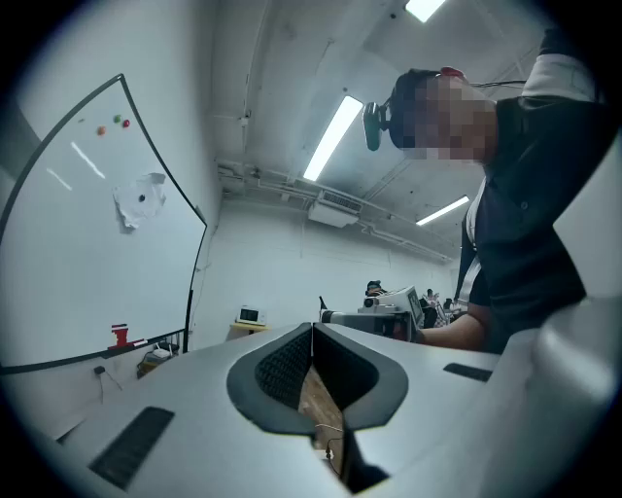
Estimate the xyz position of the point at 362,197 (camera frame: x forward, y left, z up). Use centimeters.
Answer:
(306.9, -113.8, 116.1)

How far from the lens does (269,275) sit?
2.63 meters

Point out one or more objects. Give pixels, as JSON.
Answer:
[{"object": "whiteboard", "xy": [68, 273]}]

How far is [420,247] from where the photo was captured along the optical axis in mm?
3782

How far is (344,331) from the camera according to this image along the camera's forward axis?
9.3 centimetres

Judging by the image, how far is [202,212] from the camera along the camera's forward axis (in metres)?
1.88

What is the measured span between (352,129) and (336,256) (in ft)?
7.92

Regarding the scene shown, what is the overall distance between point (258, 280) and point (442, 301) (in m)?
6.34

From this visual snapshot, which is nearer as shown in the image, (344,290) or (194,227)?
(194,227)

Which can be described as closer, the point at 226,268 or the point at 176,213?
the point at 176,213

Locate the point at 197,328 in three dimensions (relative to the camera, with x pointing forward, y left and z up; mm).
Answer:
(1921, 1888, -1310)

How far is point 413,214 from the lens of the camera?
3.40 m

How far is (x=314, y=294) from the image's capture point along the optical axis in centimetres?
280.9

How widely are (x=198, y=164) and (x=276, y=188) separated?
1.42 meters

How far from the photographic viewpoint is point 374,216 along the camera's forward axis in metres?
3.34

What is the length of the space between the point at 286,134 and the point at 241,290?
8.371 feet

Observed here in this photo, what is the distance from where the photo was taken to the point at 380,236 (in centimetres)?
347.8

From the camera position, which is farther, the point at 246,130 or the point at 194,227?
the point at 246,130
